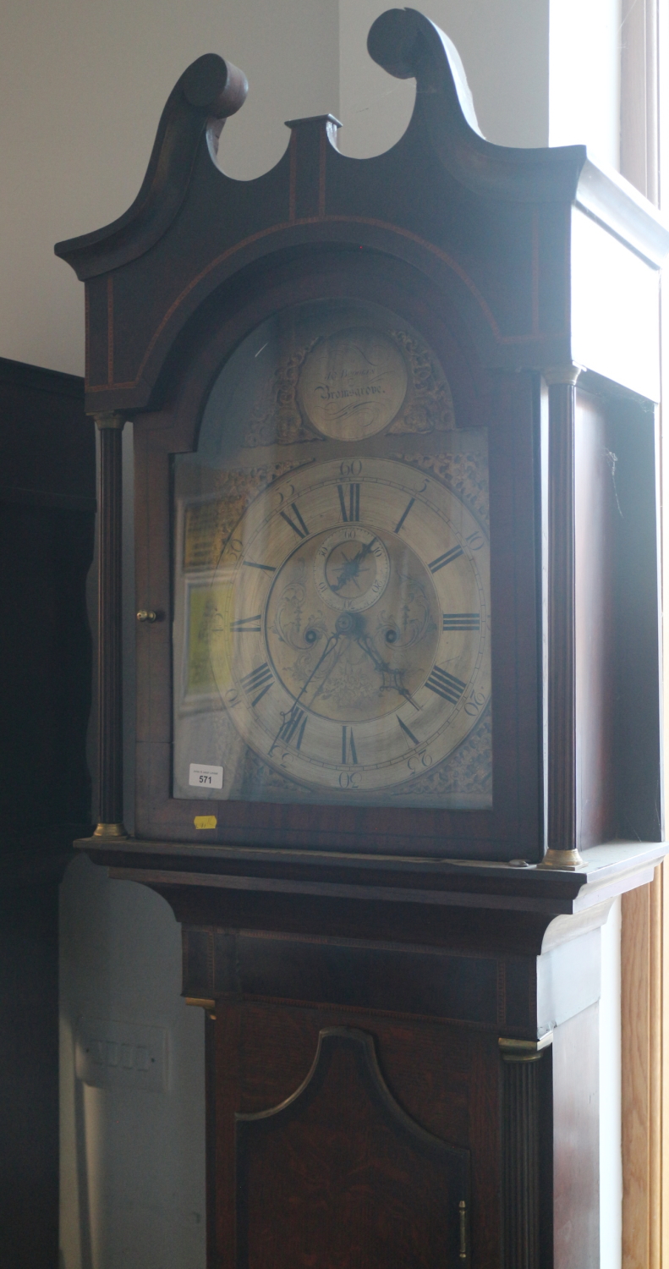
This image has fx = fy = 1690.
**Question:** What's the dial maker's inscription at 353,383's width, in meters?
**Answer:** Around 0.11 m

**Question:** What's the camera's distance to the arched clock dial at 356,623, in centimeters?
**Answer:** Around 154 cm

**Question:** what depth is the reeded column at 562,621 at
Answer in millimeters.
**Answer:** Around 1423 mm

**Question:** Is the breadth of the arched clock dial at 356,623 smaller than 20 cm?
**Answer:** Nope

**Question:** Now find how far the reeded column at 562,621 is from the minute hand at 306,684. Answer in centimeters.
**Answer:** Around 26 cm

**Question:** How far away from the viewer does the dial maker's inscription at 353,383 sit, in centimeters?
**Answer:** Around 155 cm

